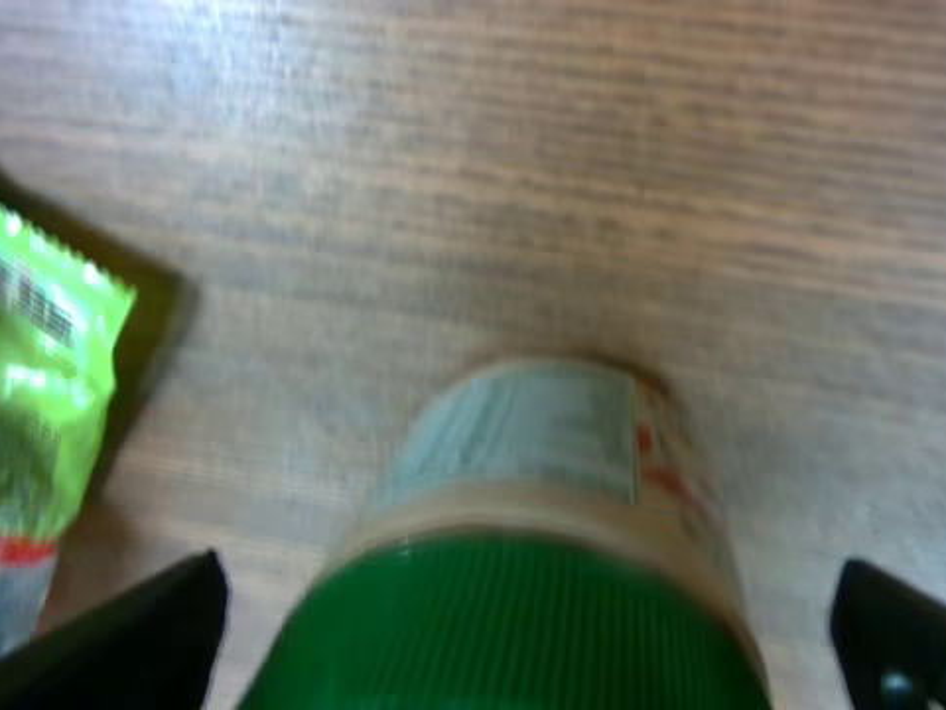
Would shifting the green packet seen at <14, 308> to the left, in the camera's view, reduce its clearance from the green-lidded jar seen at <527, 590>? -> No
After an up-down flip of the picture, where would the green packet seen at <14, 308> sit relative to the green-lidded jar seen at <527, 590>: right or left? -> Left
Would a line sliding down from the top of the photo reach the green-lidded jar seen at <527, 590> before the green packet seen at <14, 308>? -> No
